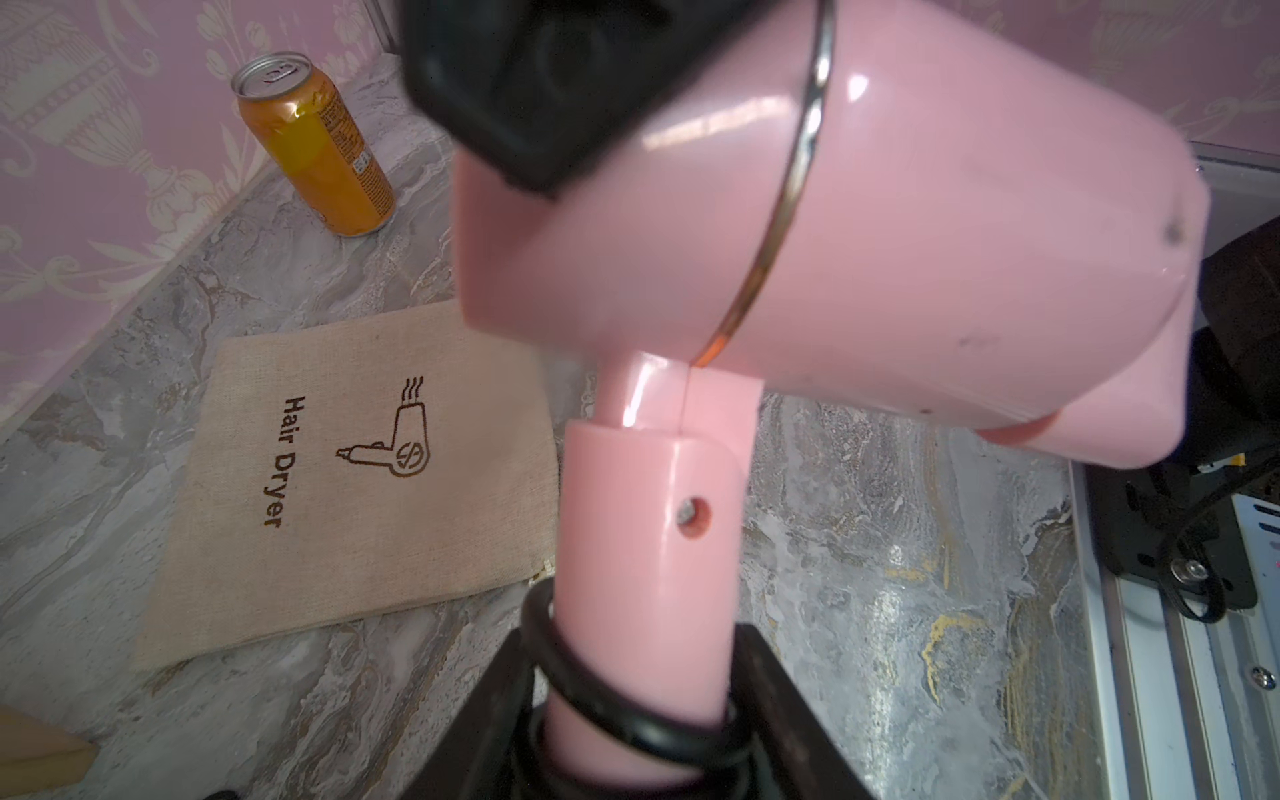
(1) Work out how far the pale pink hair dryer seen at 895,223 is from the camera's viewpoint. Give it in cm. Return JSON.
Solution: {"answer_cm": 5.4}
(2) the orange can seen at 295,115 how wide
Give it in cm. Return JSON.
Solution: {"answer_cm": 6.2}
